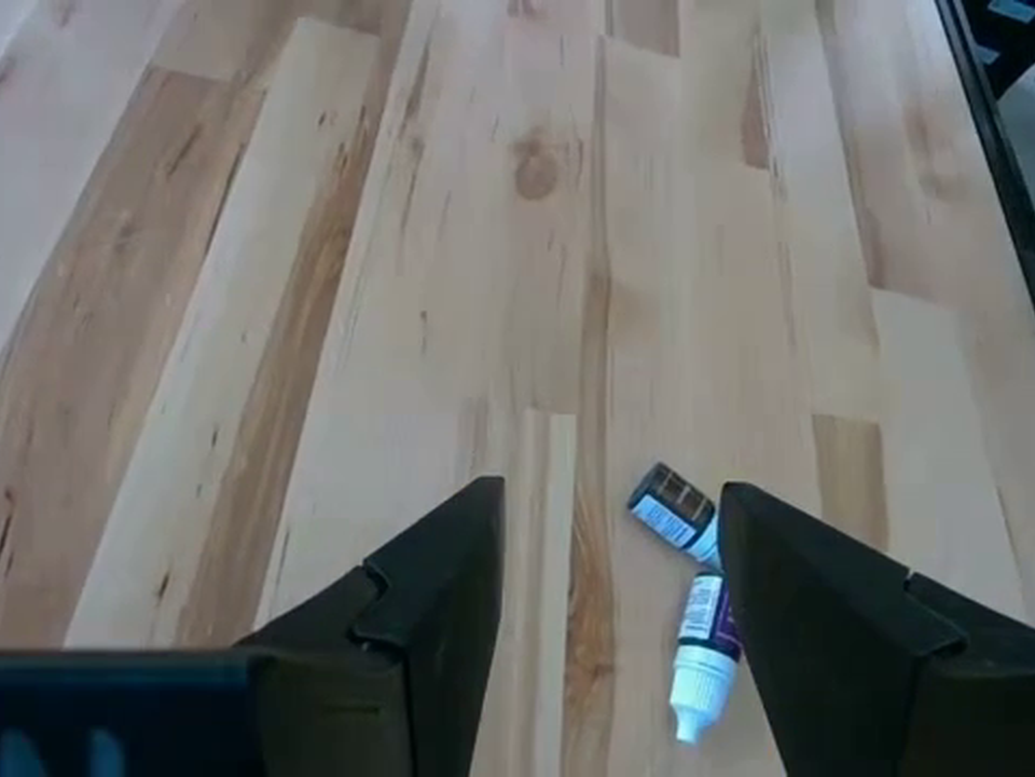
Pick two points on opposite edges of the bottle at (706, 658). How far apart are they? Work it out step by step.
Physical size: about 1.8 cm
Endpoints: (677, 654), (737, 664)
Size in the image = sqrt((737 - 677)^2 + (664 - 654)^2) = 61 px
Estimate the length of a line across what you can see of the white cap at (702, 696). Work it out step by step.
Physical size: about 1.6 cm
Endpoints: (672, 689), (724, 702)
Size in the image = sqrt((724 - 672)^2 + (702 - 689)^2) = 54 px
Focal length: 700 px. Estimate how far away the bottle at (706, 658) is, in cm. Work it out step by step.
Distance from the camera = focal length * physical size / size in the image = 700 * 1.8 / 61 = 20.7 cm
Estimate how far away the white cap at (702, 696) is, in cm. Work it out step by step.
Distance from the camera = focal length * physical size / size in the image = 700 * 1.6 / 54 = 20.7 cm
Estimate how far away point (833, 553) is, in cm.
7.9
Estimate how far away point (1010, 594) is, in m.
0.26
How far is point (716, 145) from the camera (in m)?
0.34
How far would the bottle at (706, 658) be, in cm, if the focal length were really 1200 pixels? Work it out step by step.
Distance from the camera = focal length * physical size / size in the image = 1200 * 1.8 / 61 = 35.4 cm
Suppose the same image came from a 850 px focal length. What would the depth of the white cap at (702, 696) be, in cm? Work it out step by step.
Distance from the camera = focal length * physical size / size in the image = 850 * 1.6 / 54 = 25.2 cm
